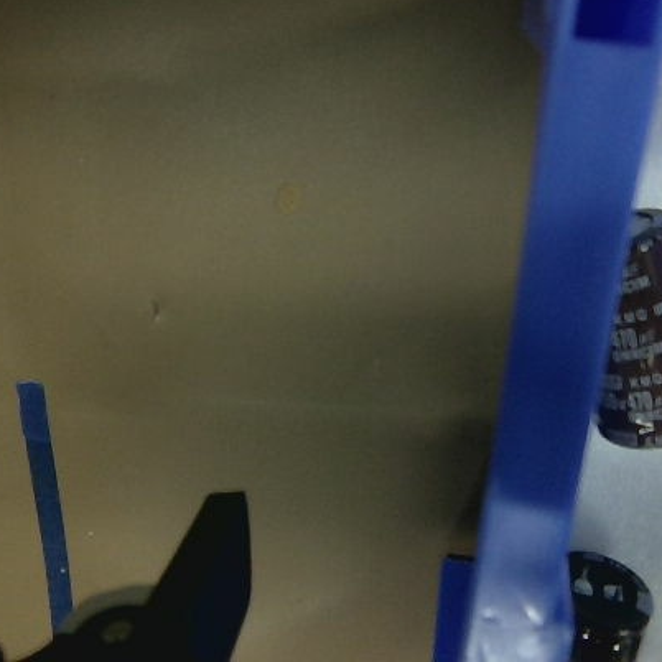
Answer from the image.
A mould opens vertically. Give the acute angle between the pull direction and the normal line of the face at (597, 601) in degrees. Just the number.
69
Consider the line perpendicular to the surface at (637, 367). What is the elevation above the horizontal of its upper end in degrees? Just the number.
82
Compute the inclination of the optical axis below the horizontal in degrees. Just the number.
65
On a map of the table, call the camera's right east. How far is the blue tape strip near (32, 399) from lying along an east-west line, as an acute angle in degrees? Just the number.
89
